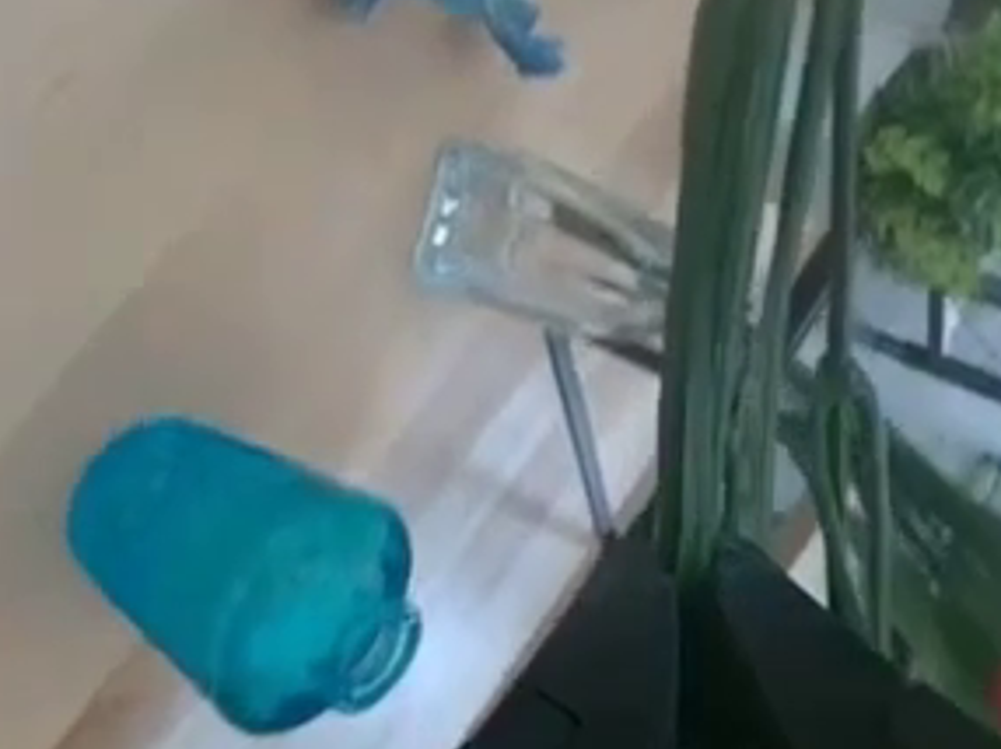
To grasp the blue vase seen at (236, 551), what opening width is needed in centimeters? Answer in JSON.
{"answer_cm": 6.2}
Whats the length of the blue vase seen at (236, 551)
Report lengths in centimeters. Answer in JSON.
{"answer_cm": 10.4}
